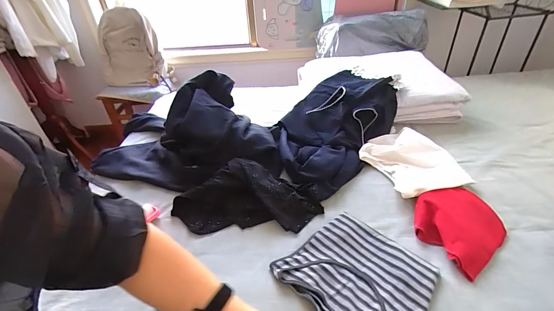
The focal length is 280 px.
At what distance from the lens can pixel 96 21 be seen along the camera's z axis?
1.627 meters

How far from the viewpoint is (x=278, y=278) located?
0.527 m

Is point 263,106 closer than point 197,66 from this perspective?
Yes

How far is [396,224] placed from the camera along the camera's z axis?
0.648 metres

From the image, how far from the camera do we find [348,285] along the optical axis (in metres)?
0.522

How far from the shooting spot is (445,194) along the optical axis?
0.666 meters

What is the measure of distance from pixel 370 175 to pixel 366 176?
15mm

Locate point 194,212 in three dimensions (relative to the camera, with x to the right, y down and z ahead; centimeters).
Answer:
(-19.7, 13.7, 68.0)

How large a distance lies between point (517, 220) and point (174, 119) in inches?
35.47

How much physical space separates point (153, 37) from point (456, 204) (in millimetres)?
1635

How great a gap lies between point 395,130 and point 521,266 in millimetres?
502

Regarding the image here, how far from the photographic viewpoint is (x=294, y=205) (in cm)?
66.8

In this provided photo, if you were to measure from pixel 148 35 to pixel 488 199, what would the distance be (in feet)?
5.473

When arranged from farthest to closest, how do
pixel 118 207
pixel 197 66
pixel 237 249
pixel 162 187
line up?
1. pixel 197 66
2. pixel 162 187
3. pixel 237 249
4. pixel 118 207

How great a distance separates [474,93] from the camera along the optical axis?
1.334m

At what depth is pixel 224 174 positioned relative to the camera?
2.326 ft

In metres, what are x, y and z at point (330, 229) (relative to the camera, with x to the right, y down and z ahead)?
(0.119, 0.164, 0.627)

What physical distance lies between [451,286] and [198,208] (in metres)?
0.546

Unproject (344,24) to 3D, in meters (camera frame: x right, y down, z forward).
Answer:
(0.326, -0.636, 1.367)

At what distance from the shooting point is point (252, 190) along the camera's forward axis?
0.671 meters

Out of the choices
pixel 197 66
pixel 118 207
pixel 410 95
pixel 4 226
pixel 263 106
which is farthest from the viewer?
pixel 197 66

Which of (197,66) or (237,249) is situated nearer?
(237,249)

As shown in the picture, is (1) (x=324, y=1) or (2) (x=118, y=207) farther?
(1) (x=324, y=1)
